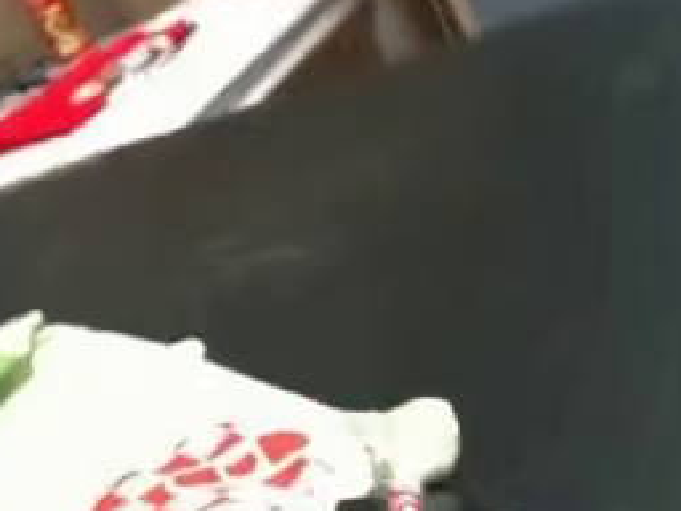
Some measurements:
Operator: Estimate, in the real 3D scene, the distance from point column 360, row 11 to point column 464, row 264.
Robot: Around 94.8 centimeters.
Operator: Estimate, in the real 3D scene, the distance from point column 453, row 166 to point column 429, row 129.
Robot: Around 4.6 centimeters.
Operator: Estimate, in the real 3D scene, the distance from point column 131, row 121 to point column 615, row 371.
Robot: Around 67.9 centimeters.
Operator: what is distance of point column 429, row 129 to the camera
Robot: Around 41.1 centimeters.
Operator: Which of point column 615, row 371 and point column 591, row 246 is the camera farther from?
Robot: Point column 591, row 246.
